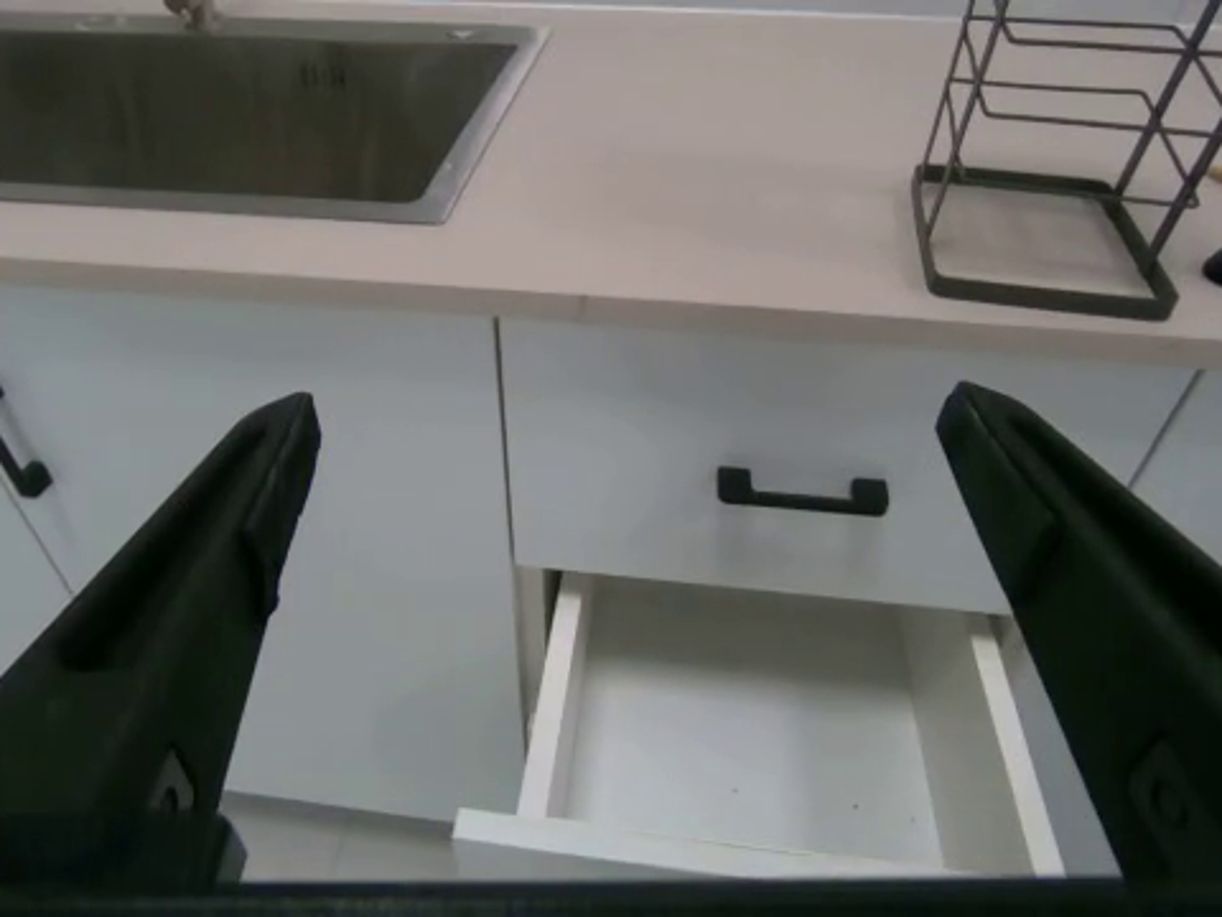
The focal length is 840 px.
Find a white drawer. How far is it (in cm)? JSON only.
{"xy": [777, 737], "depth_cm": 67.3}
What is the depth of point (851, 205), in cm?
50.0
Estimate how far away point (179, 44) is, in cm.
78.6
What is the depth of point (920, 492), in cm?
50.0
